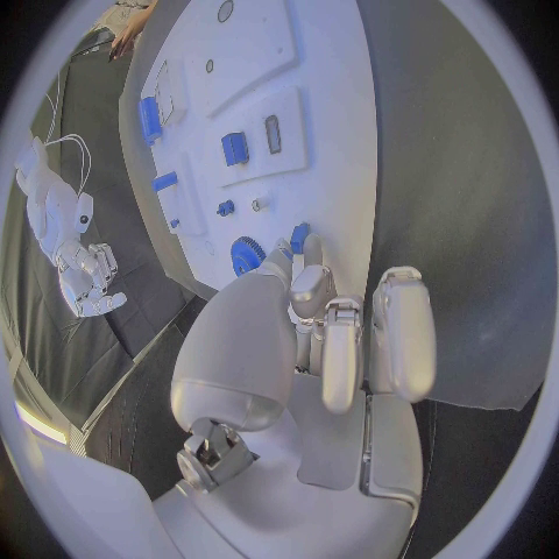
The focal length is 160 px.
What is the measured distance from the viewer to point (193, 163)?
0.176m

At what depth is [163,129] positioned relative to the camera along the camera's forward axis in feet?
0.573

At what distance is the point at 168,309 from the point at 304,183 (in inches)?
52.22

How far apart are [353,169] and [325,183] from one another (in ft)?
0.078

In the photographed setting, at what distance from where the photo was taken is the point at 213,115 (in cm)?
12.4

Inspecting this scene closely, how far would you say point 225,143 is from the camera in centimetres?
11.1

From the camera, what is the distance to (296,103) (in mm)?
85

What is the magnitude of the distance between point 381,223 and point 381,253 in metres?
0.022

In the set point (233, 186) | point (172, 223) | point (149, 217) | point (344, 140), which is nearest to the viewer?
point (344, 140)

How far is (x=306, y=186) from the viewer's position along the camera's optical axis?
122 millimetres

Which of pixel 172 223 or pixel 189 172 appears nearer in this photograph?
pixel 189 172

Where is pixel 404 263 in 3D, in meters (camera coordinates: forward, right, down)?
(0.111, 0.105, -0.012)

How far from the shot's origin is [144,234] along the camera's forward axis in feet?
2.640

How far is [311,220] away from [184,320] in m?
1.177

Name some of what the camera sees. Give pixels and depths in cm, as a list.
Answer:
- small blue peg (298, 236): 12.6 cm
- gear (246, 252): 18.9 cm

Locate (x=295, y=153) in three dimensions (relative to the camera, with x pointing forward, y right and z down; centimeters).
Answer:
(10.6, 1.0, -7.8)

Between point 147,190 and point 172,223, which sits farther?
point 147,190

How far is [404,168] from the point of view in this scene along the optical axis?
0.081m
